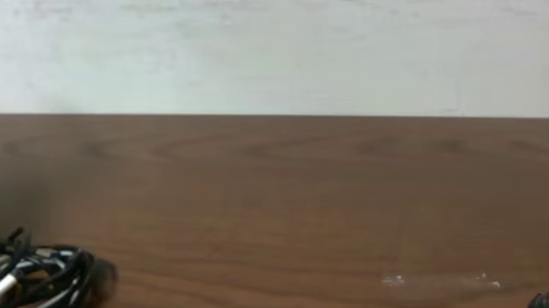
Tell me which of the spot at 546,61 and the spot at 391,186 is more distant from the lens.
spot at 546,61
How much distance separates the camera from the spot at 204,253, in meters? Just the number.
0.387
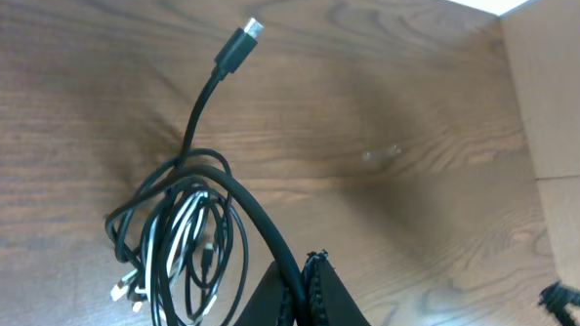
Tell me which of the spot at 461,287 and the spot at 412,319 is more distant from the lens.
spot at 461,287
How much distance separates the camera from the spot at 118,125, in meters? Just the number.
0.309
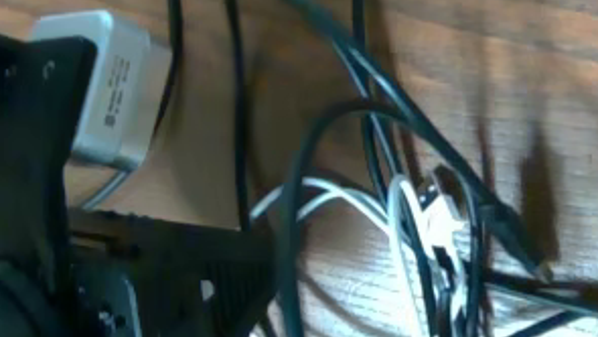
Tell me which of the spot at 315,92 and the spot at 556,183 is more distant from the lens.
spot at 315,92
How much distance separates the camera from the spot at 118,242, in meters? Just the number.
0.201
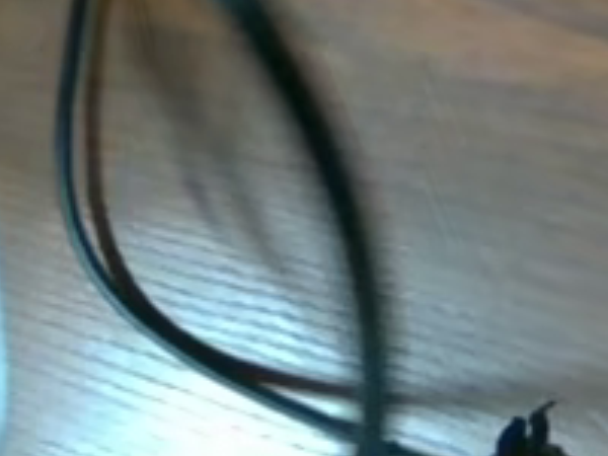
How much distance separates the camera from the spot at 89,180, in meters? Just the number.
0.248
